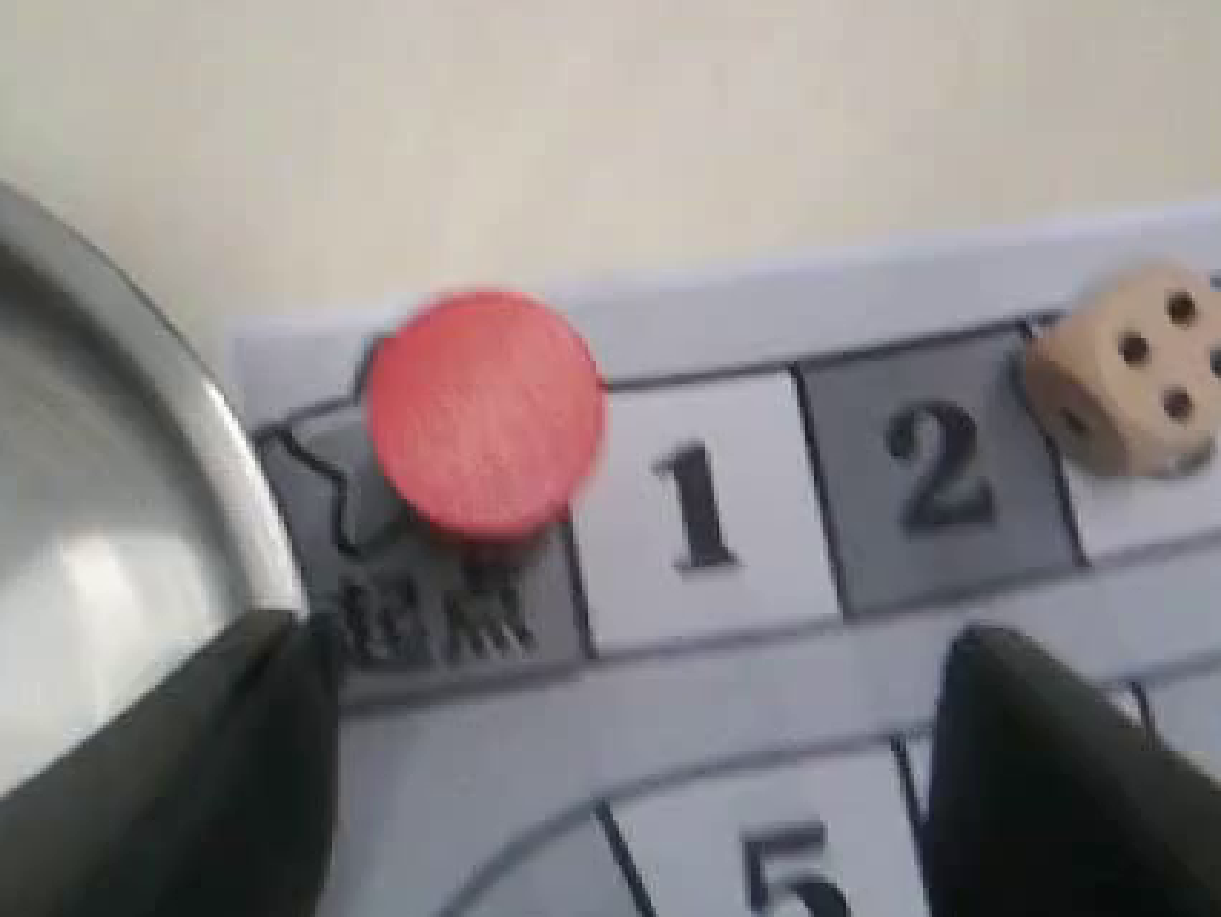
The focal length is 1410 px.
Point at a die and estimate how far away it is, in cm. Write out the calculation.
Pixel: (1133, 382)
Edges: (1090, 302), (1201, 455)
Span in the image = √((1201 − 1090)² + (455 − 302)²) = 189 px
Physical span ≈ 3.2 cm
Depth = focal length × physical span ÷ span in the image = 1410 × 3.2 ÷ 189 = 23.9 cm
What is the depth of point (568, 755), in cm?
24.3
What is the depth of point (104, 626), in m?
0.23
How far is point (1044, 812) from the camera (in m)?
0.09
